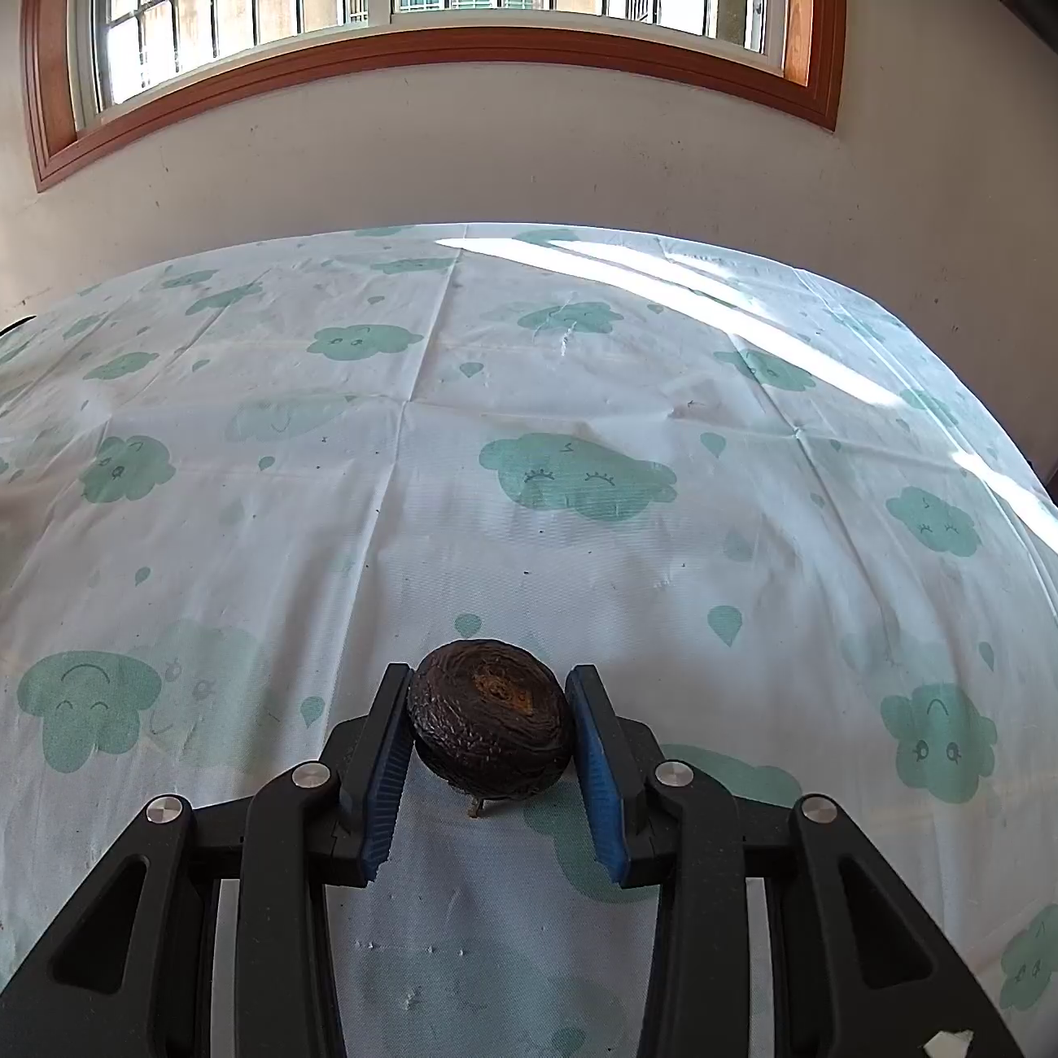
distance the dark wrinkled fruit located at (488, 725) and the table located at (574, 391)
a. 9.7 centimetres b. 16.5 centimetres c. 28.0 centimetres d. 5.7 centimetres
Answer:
b. 16.5 centimetres
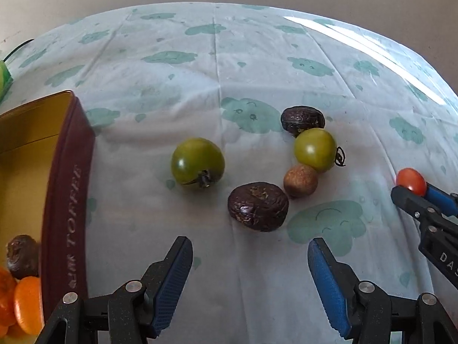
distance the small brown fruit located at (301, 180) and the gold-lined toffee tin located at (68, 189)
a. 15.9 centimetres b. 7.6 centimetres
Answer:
a. 15.9 centimetres
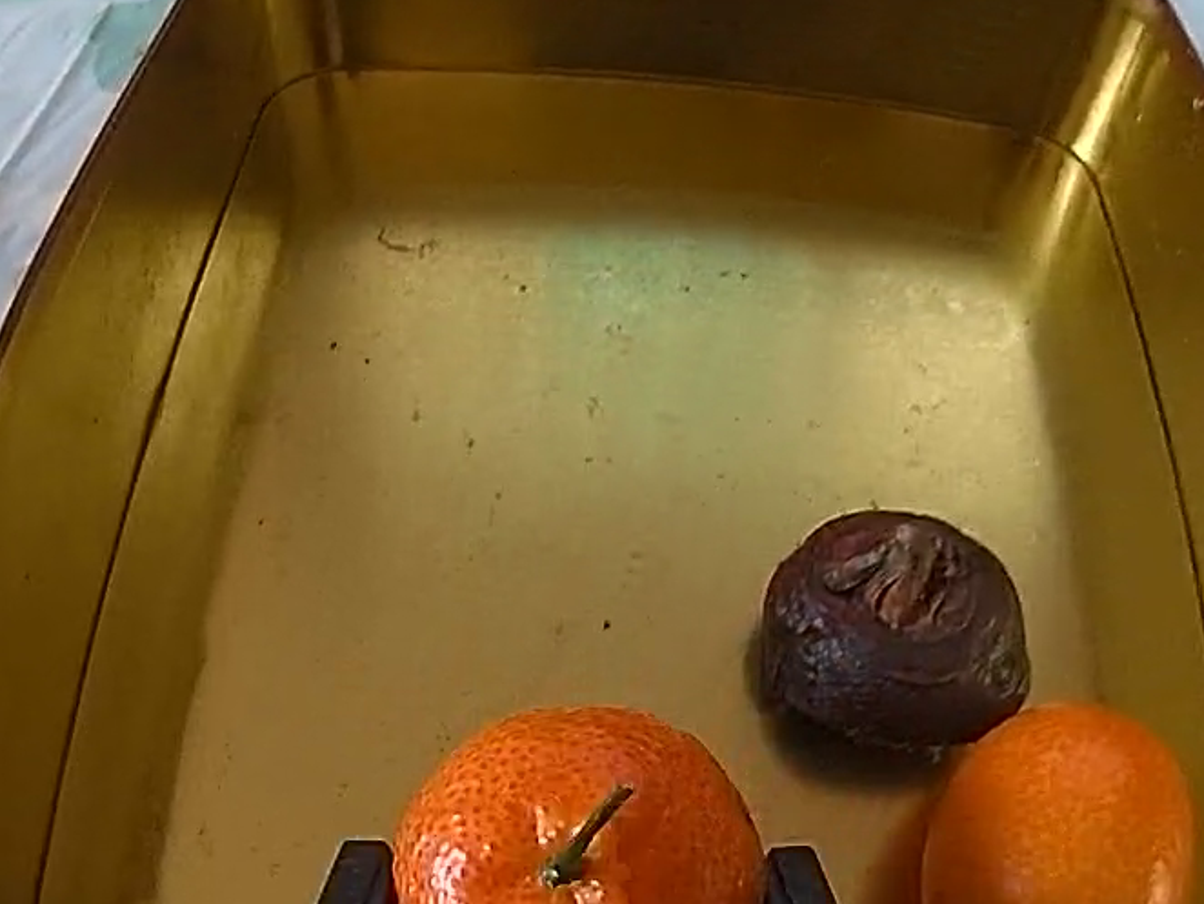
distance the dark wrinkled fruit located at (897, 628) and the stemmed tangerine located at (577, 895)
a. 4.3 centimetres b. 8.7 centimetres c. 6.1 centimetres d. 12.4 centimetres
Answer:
c. 6.1 centimetres
